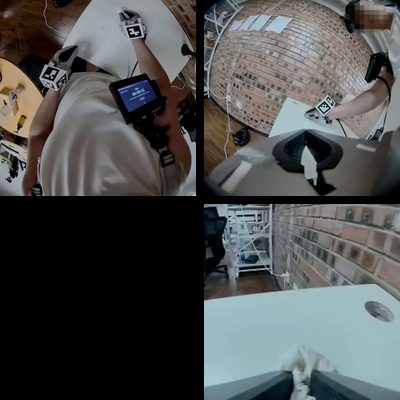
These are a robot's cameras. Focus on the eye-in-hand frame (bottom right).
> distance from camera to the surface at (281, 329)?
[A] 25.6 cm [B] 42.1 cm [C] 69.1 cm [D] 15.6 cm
[D] 15.6 cm
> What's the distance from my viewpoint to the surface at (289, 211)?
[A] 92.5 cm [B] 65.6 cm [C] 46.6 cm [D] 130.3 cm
[A] 92.5 cm
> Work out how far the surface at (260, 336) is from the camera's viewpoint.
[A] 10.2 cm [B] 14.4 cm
[B] 14.4 cm
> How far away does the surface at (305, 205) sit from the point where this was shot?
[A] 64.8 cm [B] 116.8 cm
[A] 64.8 cm
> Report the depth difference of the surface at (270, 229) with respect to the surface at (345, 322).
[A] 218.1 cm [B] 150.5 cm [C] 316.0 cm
[B] 150.5 cm
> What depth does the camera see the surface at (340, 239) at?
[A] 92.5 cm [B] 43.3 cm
[B] 43.3 cm
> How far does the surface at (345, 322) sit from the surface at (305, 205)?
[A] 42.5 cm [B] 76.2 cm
[B] 76.2 cm
